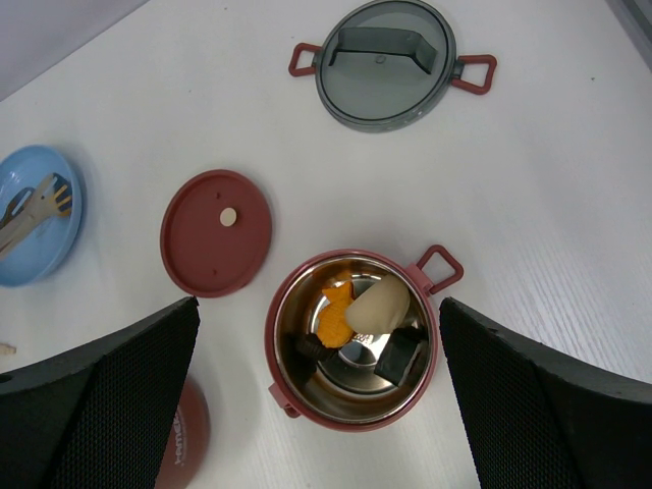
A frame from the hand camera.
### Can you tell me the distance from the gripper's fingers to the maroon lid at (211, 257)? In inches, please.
~12.8 inches.

